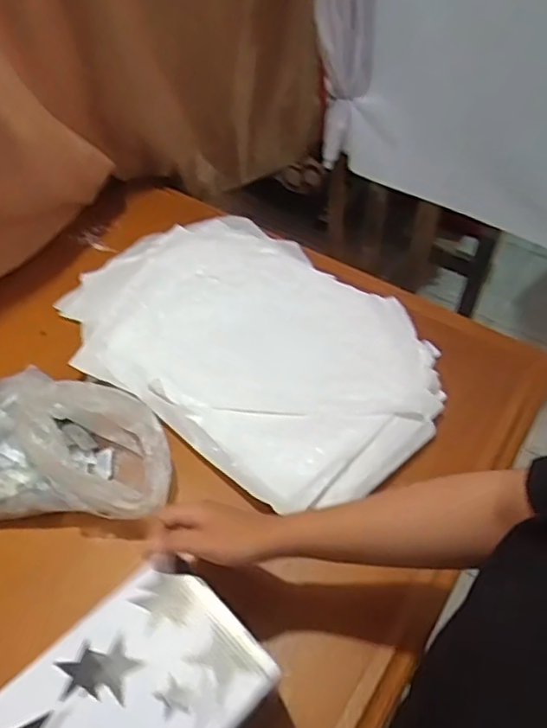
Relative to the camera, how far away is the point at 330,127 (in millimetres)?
1100

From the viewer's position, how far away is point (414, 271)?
1.949m

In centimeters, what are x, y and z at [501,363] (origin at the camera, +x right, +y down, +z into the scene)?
(31.0, -0.1, 79.4)

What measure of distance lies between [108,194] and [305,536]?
29.38 inches

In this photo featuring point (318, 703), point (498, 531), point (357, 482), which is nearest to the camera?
point (498, 531)

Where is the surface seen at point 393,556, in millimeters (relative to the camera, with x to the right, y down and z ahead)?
(98, 158, 479)

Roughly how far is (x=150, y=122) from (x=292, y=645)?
845 mm

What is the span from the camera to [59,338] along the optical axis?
825 mm

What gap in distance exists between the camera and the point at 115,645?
1.587 feet

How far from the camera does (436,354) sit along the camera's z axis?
79.5 centimetres

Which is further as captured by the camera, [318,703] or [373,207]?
[373,207]

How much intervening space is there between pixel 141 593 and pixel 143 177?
753 millimetres

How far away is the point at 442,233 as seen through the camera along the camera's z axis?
5.779 ft

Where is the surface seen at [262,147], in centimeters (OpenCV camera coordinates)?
(-2.3, -46.2, 124.6)

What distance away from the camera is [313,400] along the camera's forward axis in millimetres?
731

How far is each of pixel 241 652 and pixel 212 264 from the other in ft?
1.848

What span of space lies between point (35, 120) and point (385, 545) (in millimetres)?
673

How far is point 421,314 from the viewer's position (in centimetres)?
84.6

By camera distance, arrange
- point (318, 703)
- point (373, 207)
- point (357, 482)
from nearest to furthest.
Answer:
1. point (318, 703)
2. point (357, 482)
3. point (373, 207)

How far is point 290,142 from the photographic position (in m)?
1.297

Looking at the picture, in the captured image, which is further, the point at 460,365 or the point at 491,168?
the point at 491,168

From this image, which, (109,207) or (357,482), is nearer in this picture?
(357,482)

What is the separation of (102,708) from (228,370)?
1.354ft
